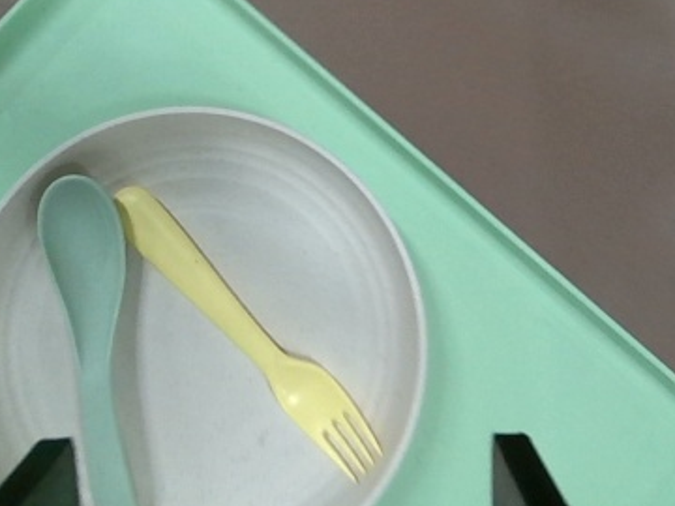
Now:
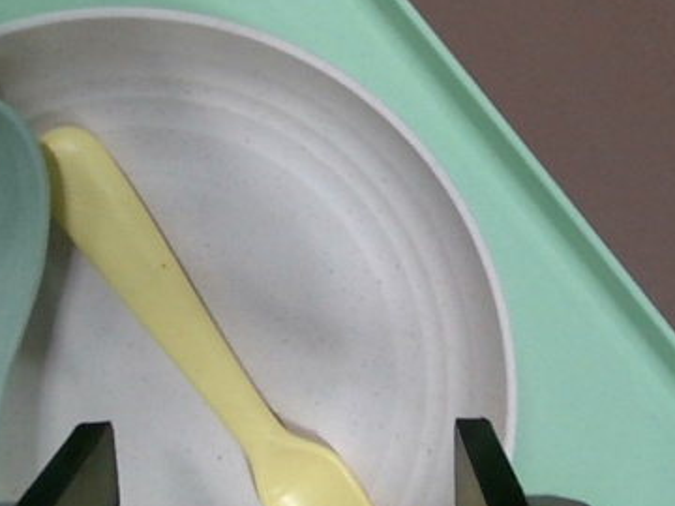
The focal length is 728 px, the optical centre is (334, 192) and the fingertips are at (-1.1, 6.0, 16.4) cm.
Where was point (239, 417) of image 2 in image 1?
[256, 351]
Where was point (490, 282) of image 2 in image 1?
[400, 251]
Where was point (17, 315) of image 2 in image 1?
[114, 304]
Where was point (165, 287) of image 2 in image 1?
[200, 275]
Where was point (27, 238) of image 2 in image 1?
[114, 258]
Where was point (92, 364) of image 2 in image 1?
[164, 328]
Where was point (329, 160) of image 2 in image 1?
[292, 181]
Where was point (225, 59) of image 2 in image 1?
[218, 129]
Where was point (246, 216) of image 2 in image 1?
[245, 224]
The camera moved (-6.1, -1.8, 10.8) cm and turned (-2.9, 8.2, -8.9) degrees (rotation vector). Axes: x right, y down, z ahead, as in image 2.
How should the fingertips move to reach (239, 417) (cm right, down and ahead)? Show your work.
In image 1: (256, 351)
Lens distortion: small
Corrected for the turn = (256, 351) rotated by (2.9, -8.2, 8.9) degrees = (128, 294)
Disparity in y = 294 - 417 = -123 px
Pixels from centre = 294 - 192 = 102 px
Depth = (focal length * move down - pixels from centre * move ahead) / disparity = (728 * (-1.8) - 102 * 10.8) / (-123) = (-1310.4 - 1101.6) / (-123) = -2412 / (-123) = 19.6 cm
Right of the camera = (x - centre x) * depth / focal length = (239 - 334) * 19.6 / 728 = -2.6 cm
Down from the camera = (y - centre y) * depth / focal length = (417 - 192) * 19.6 / 728 = 6.1 cm
Offset = (right, down, depth) - fingertips = (-2.6, 6.1, 19.6) - (-1.1, 6.0, 16.4) = (-1.5, 0.1, 3.2) cm
Is that point where the fingertips would close? no
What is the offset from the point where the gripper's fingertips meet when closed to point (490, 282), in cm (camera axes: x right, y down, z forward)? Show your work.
In image 1: (400, 251)
Lens distortion: small
Corrected for the turn = (400, 251) rotated by (2.9, -8.2, 8.9) degrees = (289, 215)
Disparity in x = 289 - 490 = -201 px
Pixels from centre = 289 - 334 = -45 px
Depth = (focal length * move right - pixels from centre * move ahead) / disparity = (728 * (-6.1) - (-45) * 10.8) / (-201) = (-4440.8 - (-486)) / (-201) = -3954.8 / (-201) = 19.7 cm
Right of the camera = (x - centre x) * depth / focal length = (490 - 334) * 19.7 / 728 = 4.2 cm
Down from the camera = (y - centre y) * depth / focal length = (282 - 192) * 19.7 / 728 = 2.4 cm
Offset = (right, down, depth) - fingertips = (4.2, 2.4, 19.7) - (-1.1, 6.0, 16.4) = (5.3, -3.6, 3.3) cm
Is that point where the fingertips would close? no
